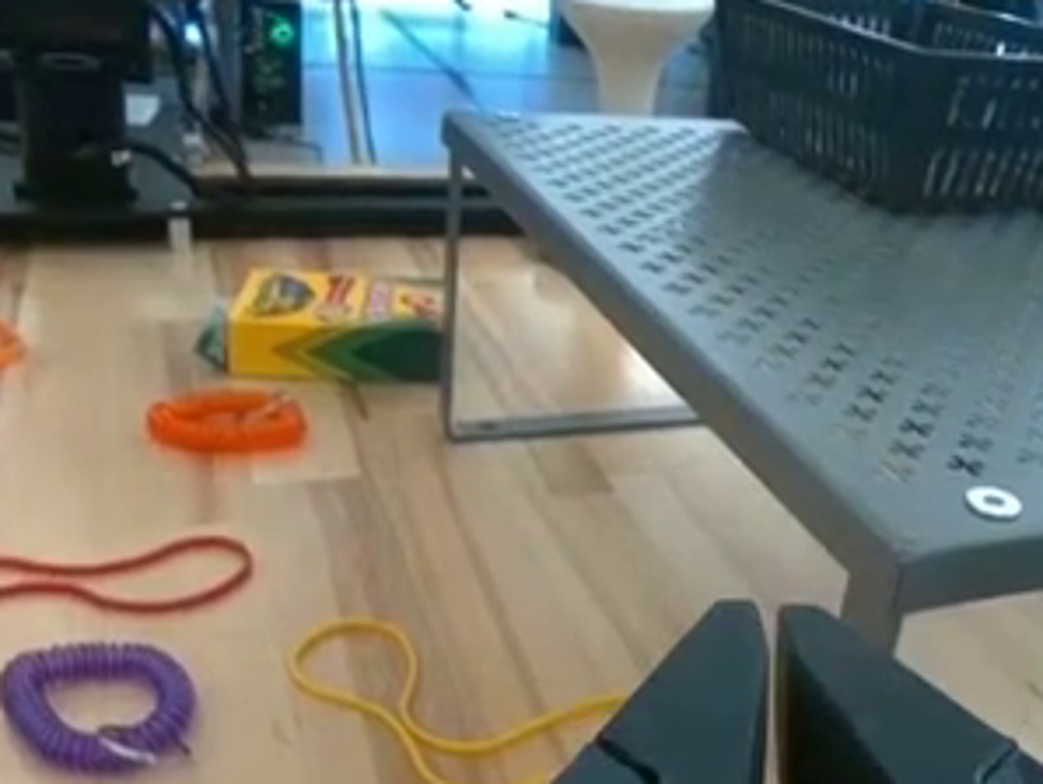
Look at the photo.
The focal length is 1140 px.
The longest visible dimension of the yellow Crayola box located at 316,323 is 9.4 centimeters.
